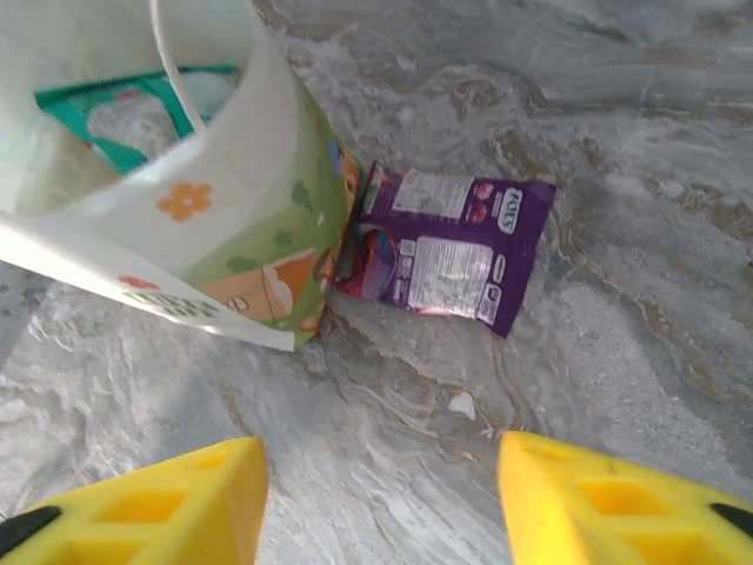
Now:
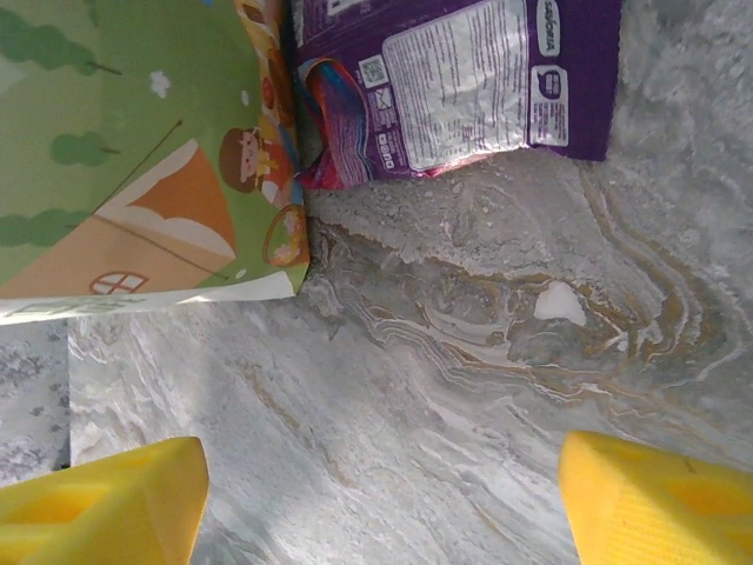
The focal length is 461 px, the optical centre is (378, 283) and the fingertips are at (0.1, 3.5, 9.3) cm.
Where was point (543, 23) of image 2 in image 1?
[497, 266]
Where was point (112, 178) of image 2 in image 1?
[280, 253]
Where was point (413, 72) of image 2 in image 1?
[428, 257]
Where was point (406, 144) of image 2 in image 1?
[410, 290]
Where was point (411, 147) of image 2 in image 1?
[412, 293]
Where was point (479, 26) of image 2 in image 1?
[469, 253]
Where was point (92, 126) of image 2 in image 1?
[292, 230]
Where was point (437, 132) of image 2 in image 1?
[429, 291]
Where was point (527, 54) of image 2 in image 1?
[487, 276]
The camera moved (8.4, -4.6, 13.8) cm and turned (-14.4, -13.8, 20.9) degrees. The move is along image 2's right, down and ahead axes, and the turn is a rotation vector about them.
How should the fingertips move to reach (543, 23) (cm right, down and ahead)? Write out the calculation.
Same point in image 1: (497, 266)
Lens distortion: small
Without the rotation = (497, 266) rotated by (14.4, 13.8, -20.9) degrees = (595, 69)
Disparity in x = 595 − 543 = 52 px
Pixels from centre = 595 − 378 = 217 px
Depth = (focal length × move right − pixels from centre × move ahead) / disparity = (461 × 8.4 − 217 × 13.8) / 52 = (3872.4 − 2994.6) / 52 = 877.8 / 52 = 16.9 cm
Right of the camera = (x − centre x) × depth / focal length = (543 − 378) × 16.9 / 461 = 6.0 cm
Down from the camera = (y − centre y) × depth / focal length = (23 − 283) × 16.9 / 461 = -9.5 cm
Offset = (right, down, depth) − fingertips = (6.0, -9.5, 16.9) − (0.1, 3.5, 9.3) = (5.9, -13.0, 7.6) cm
Is that point where the fingertips would close? no
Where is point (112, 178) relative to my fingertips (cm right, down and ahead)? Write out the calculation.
Same point in image 1: (280, 253)
Lens distortion: small
Without the rotation = (280, 253) rotated by (14.4, 13.8, -20.9) degrees = (363, 155)
Disparity in x = 363 − 112 = 251 px
Pixels from centre = 363 − 378 = -15 px
Depth = (focal length × move right − pixels from centre × move ahead) / disparity = (461 × 8.4 − (-15) × 13.8) / 251 = (3872.4 − (-207)) / 251 = 4079.4 / 251 = 16.3 cm
Right of the camera = (x − centre x) × depth / focal length = (112 − 378) × 16.3 / 461 = -9.4 cm
Down from the camera = (y − centre y) × depth / focal length = (178 − 283) × 16.3 / 461 = -3.7 cm
Offset = (right, down, depth) − fingertips = (-9.4, -3.7, 16.3) − (0.1, 3.5, 9.3) = (-9.5, -7.2, 7.0) cm
Is that point where the fingertips would close? no
